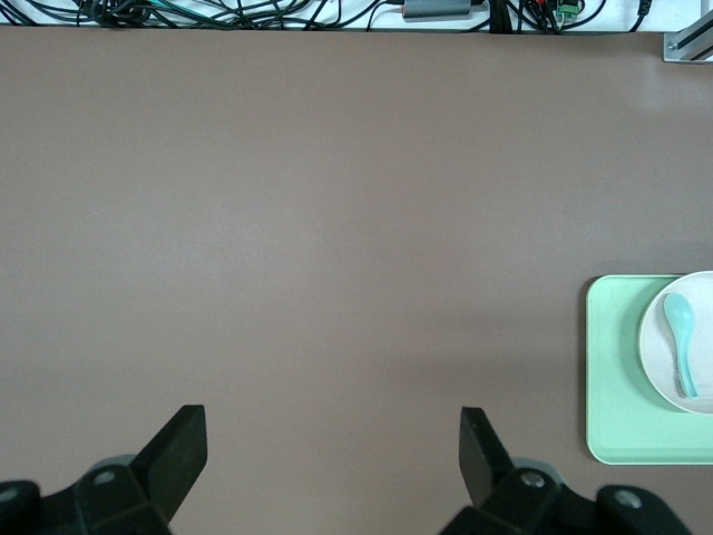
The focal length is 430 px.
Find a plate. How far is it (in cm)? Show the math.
Position in the image: (657, 346)
Endpoints: (676, 281), (676, 405)
Span in pixels = 405 - 281 = 124 px
Actual span ~ 17.3 cm
Depth = focal length * actual span / span in pixels = 430 * 17.3 / 124 = 60.0 cm
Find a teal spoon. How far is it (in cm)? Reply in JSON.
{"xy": [676, 307], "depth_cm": 59.4}
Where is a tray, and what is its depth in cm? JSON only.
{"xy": [635, 428], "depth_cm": 61.0}
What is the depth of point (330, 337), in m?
0.61
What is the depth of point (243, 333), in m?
0.61
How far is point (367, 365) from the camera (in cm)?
61.0
